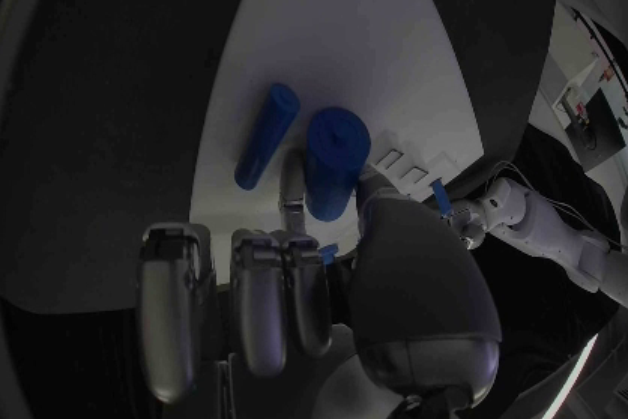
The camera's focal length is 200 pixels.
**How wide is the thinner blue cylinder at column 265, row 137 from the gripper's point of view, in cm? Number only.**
1.3

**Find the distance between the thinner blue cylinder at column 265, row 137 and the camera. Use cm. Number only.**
8.2

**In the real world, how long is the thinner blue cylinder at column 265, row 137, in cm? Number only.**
5.0

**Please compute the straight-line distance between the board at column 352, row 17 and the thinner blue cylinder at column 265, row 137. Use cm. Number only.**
5.3

